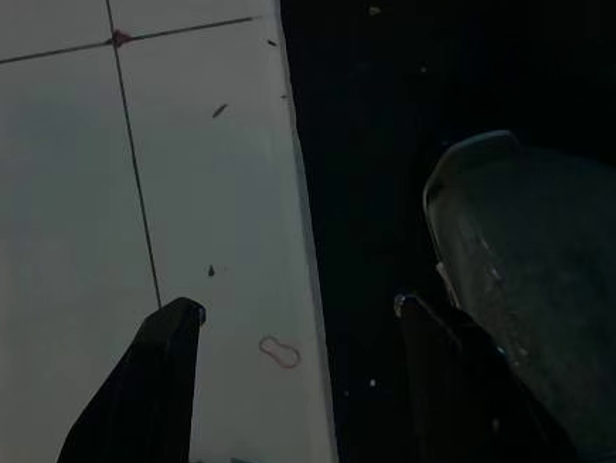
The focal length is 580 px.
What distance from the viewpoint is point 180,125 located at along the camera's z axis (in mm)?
612

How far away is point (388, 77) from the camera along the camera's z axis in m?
0.587

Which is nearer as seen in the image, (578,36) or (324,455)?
(578,36)

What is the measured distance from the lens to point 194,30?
0.587 m

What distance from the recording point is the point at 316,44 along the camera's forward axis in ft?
1.912

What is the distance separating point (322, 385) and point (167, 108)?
36.1 cm

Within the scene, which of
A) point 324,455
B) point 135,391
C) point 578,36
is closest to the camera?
point 135,391

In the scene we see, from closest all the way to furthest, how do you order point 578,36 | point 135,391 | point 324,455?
point 135,391, point 578,36, point 324,455

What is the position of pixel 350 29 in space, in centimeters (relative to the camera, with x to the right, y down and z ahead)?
(4.0, -20.0, 57.7)

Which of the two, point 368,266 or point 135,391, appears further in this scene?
point 368,266

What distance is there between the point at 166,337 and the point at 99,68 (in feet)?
1.911

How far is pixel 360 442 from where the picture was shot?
712 mm

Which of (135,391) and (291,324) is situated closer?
(135,391)

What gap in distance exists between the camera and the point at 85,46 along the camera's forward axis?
595mm

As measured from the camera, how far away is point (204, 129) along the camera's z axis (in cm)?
61.2

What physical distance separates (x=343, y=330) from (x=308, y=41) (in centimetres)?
31.4

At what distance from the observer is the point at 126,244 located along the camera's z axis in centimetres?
64.9

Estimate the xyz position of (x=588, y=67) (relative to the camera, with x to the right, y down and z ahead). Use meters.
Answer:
(0.266, -0.157, 0.576)

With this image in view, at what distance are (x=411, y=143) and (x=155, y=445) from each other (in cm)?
55.7

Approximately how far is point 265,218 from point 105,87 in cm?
22.1

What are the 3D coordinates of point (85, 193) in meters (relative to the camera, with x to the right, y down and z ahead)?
(-0.251, -0.044, 0.636)

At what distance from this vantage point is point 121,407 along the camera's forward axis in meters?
0.074
